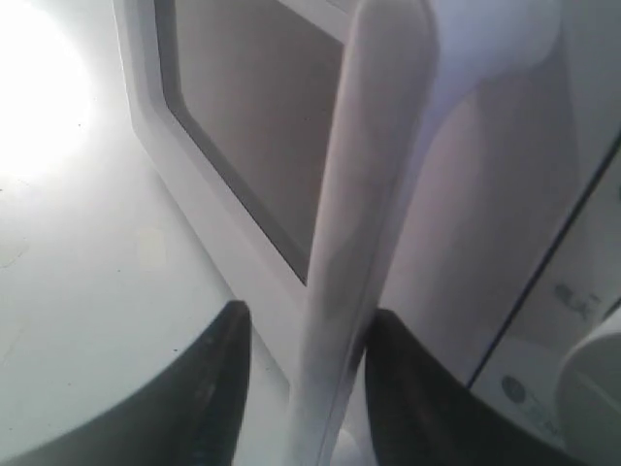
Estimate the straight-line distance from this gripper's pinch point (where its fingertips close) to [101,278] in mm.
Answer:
233

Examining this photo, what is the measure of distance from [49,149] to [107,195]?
0.274ft

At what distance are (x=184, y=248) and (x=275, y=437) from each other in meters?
0.15

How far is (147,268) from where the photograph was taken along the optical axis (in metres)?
0.32

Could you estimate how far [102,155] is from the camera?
412 mm

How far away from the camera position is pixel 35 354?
26.4 cm

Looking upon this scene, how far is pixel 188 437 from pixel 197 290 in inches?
10.01

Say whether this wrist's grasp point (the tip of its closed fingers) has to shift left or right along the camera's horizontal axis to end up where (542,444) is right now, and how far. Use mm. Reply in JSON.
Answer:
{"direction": "right", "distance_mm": 33}

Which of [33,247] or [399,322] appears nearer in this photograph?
[399,322]

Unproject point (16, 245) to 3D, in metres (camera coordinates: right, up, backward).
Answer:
(-0.196, -0.022, -0.324)

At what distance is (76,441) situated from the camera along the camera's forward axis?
61mm

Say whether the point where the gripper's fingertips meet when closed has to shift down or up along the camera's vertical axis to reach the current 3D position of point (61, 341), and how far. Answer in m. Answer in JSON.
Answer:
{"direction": "down", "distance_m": 0.040}

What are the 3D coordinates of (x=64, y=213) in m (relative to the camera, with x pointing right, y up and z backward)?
(-0.179, 0.000, -0.353)

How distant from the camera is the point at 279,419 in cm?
25.0

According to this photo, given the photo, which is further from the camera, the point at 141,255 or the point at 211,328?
the point at 141,255

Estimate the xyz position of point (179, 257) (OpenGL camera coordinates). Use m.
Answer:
(-0.089, -0.031, -0.331)

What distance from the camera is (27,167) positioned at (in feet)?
1.27

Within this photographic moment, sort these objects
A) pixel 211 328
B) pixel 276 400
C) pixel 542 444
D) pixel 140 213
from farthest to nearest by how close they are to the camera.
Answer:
pixel 140 213, pixel 276 400, pixel 211 328, pixel 542 444

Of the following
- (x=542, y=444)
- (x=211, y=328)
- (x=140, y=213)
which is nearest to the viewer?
(x=542, y=444)

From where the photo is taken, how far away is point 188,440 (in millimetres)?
63

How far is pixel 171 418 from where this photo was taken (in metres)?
0.07

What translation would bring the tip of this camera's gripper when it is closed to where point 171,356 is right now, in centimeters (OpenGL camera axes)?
(-7.7, -4.9, -15.1)

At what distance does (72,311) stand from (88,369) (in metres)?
0.04

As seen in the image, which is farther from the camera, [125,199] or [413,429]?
[125,199]

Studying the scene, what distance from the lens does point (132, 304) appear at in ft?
0.97

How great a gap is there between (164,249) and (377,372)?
263mm

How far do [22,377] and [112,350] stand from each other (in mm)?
44
